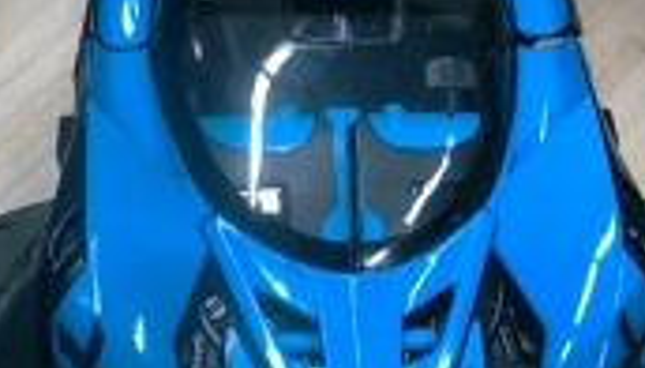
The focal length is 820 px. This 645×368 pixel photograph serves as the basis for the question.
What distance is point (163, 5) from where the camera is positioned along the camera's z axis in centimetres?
10.3

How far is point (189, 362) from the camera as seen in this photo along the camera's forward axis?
8.3 cm

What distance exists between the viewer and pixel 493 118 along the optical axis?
9.9cm

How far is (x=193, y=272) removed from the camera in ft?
0.284

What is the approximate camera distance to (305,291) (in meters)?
0.087

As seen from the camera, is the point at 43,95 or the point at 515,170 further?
the point at 43,95

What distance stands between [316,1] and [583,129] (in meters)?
0.035

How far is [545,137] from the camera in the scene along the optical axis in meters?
0.098

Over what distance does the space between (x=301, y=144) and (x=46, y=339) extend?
3.5cm

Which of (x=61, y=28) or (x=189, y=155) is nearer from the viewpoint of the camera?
(x=189, y=155)

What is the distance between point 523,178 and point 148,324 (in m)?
0.045

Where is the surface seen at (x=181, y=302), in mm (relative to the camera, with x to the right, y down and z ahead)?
(-15, 12, 85)

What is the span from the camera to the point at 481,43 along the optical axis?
10.1cm

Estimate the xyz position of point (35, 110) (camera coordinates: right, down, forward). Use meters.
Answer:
(-0.044, -0.011, 0.123)

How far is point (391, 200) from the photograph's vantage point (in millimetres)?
92

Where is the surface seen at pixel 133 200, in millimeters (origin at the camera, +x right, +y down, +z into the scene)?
(-21, 2, 88)

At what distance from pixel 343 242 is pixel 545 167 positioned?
0.084 feet

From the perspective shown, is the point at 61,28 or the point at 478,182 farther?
the point at 61,28

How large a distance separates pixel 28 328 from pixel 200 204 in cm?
2.5

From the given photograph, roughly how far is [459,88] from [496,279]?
0.024m

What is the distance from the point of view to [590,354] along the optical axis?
0.085 m
